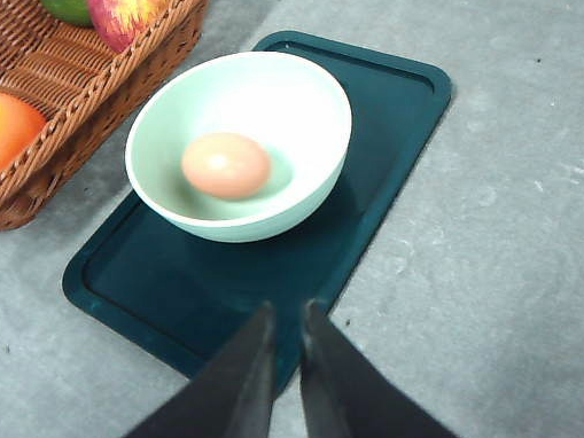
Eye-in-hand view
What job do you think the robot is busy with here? It may be about to pick up the egg-like object from the bowl or has just put it there, though the photo alone doesn't settle which.
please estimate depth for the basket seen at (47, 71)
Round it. The distance from the camera to the basket seen at (47, 71) comes out to 17 inches.
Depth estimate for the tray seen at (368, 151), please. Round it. The tray seen at (368, 151) sits 14 inches from the camera.
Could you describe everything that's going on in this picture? A pale green bowl with a brown egg-like object inside sits on a dark teal tray, on a mottled grey surface. At the upper left is a brown woven basket with colourful fruit in it, including something red and yellow, something orange and something green. The blurry dark fingers of a gripper show at the bottom edge.
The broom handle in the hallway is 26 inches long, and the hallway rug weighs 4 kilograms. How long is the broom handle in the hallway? The broom handle is 26 inches long.
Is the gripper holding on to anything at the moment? No, the gripper doesn't appear to be holding anything.
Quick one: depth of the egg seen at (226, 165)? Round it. The range from the camera to the egg seen at (226, 165) is 12 inches.
